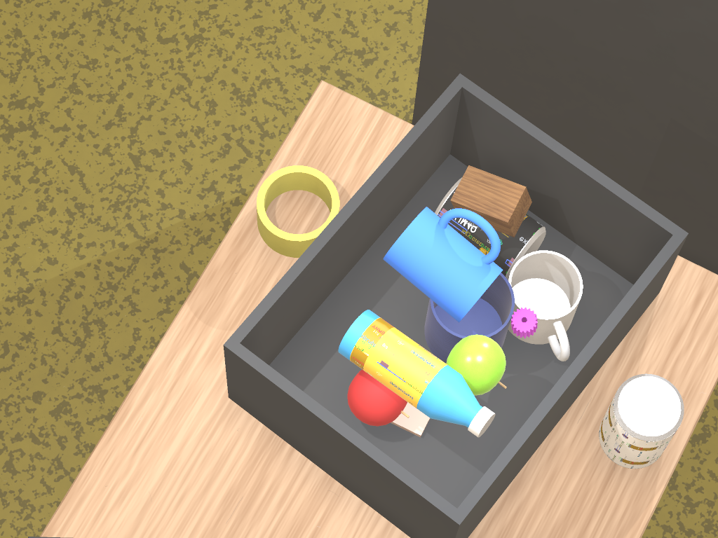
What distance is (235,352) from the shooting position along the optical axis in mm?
1916

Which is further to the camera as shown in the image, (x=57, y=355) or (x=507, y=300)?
(x=57, y=355)

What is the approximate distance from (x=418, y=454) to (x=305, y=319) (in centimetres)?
19.6

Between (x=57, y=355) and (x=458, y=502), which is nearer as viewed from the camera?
(x=458, y=502)

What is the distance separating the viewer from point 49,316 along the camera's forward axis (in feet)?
9.473

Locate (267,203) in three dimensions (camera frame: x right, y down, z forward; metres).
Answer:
(-0.104, -0.075, 2.152)

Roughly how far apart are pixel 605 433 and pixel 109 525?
540 millimetres

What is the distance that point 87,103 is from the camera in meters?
3.026

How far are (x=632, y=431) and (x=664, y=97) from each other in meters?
0.741

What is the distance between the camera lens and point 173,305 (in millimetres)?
2901

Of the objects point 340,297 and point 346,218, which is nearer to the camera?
point 346,218

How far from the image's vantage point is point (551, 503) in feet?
6.701

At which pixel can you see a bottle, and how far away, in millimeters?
[413,373], 1930 millimeters

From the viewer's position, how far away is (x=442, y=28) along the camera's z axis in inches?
106.72

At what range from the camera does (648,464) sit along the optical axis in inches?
80.82

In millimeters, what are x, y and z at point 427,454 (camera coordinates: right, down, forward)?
(74, 201, 2055)

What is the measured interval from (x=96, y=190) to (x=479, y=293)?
115.4 cm

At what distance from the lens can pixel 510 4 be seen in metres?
2.562

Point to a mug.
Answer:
(446, 260)
